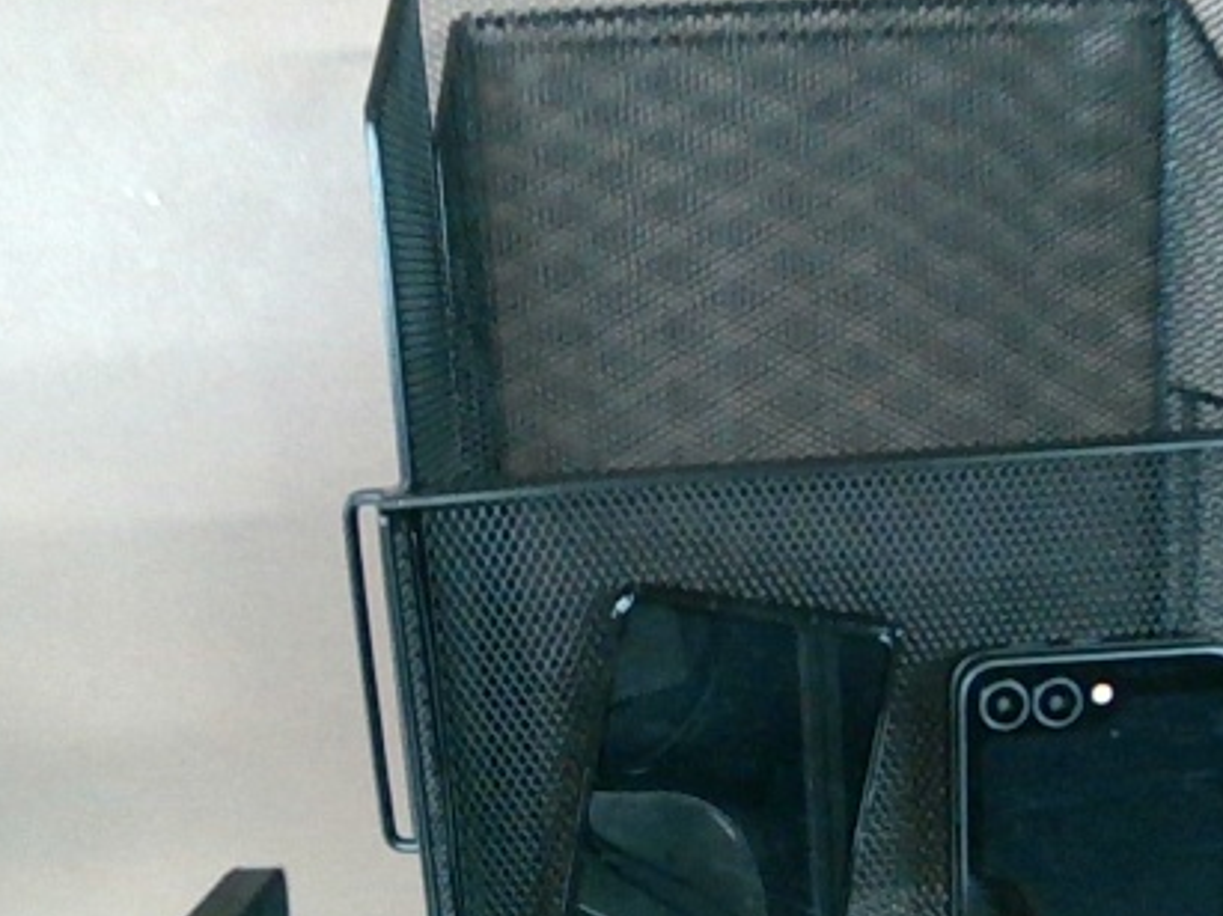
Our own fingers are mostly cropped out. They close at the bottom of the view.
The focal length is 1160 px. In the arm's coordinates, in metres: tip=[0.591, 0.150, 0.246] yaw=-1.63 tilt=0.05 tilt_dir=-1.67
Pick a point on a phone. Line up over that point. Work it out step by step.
Phone: pixel (742, 721)
Spot straight below the gripper: (639, 678)
Error right in the picture ≈ 0.025 m
Error up in the picture ≈ -0.011 m
Picture right, in the arm's axes = (cos(yaw), sin(yaw)) = (cos(-1.63), sin(-1.63)) = (-0.059, -0.998)
Picture up, in the arm's axes = (-sin(yaw), cos(yaw)) = (0.998, -0.059)
Move = error right × picture right + error up × picture up = 0.025 × (-0.059, -0.998) + (-0.011) × (0.998, -0.059) = (-0.012, -0.024) m
Target = tip + move = (0.591, 0.150) + (-0.012, -0.024) = (0.579, 0.126) m
Length of the move = √((-0.012)² + (-0.024)²) = 0.027 m
Lined up already (within 0.02 m)? 0.027 ≥ 0.02, so no
